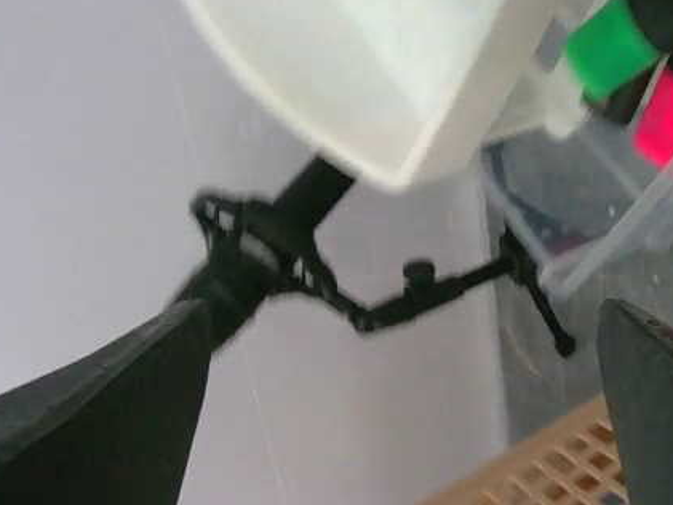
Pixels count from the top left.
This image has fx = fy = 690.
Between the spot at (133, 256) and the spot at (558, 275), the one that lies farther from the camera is the spot at (133, 256).
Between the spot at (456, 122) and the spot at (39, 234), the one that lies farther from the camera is the spot at (39, 234).
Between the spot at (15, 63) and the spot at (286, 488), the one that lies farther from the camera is the spot at (286, 488).
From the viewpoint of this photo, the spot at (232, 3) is 30.7 cm away.
